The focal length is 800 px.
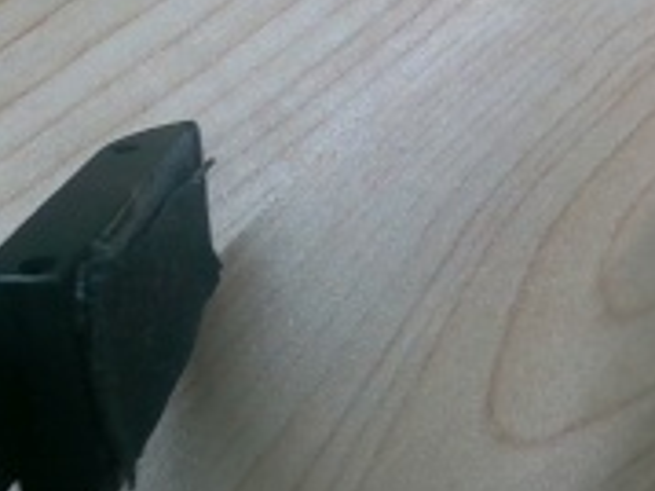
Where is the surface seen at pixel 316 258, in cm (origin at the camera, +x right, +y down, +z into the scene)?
(-0.1, 0.2, 10.8)

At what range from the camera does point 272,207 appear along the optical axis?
0.367 ft

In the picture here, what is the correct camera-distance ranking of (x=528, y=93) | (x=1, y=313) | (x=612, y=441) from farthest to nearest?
1. (x=528, y=93)
2. (x=612, y=441)
3. (x=1, y=313)

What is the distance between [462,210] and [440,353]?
2.0cm

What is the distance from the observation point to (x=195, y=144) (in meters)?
0.091

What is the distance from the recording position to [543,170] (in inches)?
4.31

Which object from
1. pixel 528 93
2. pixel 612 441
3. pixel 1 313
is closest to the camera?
pixel 1 313

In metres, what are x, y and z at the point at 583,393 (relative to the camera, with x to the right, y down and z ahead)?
(0.032, 0.018, 0.097)

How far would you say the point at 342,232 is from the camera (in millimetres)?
109

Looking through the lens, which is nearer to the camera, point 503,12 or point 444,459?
point 444,459

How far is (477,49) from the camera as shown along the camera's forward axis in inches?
4.66

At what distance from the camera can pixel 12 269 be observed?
66 millimetres

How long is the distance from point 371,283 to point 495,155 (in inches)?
1.02

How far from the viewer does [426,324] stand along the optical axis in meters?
0.103

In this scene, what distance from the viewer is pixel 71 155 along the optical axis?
118 mm

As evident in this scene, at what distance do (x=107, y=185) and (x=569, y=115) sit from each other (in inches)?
2.63

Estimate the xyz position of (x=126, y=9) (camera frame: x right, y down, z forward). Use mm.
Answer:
(-31, -37, 128)

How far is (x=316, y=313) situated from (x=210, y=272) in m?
0.015

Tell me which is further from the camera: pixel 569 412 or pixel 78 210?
pixel 569 412

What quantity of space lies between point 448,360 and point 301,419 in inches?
0.76

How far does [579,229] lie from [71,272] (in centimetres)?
6.8

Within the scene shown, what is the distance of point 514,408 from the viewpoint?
0.318 ft

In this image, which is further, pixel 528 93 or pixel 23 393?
pixel 528 93
